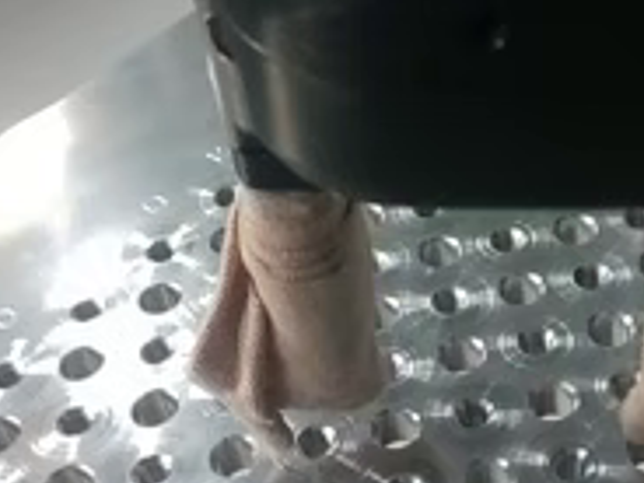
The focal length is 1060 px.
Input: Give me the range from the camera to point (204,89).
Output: 27.2 cm
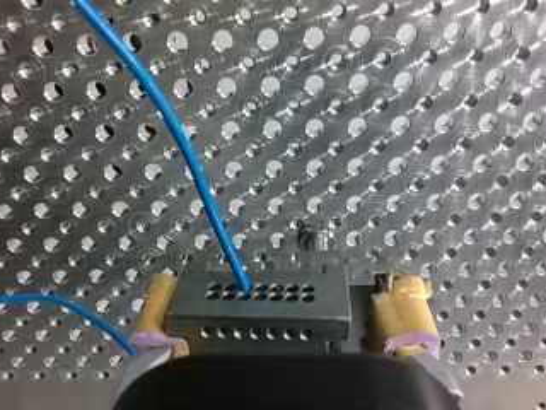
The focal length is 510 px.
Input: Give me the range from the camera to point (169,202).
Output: 26.3 cm
